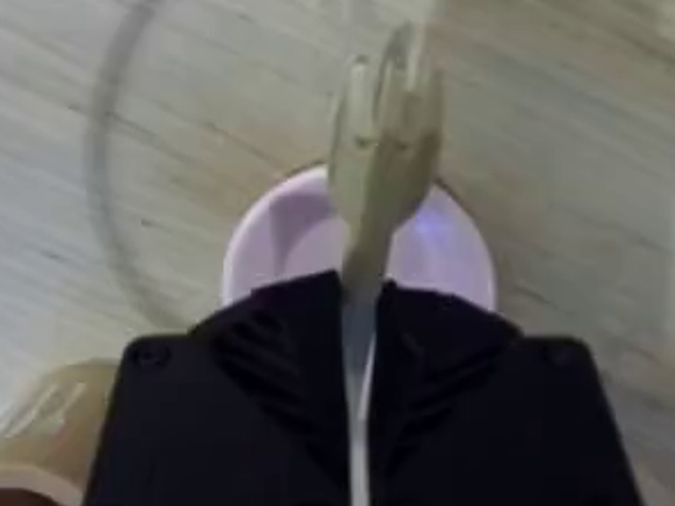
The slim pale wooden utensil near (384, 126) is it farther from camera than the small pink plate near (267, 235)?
No
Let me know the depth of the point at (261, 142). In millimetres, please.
242 mm
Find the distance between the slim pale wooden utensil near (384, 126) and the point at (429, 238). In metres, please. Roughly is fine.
0.06 m
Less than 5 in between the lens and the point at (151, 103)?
No
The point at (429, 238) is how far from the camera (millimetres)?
238 mm
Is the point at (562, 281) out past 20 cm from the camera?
Yes
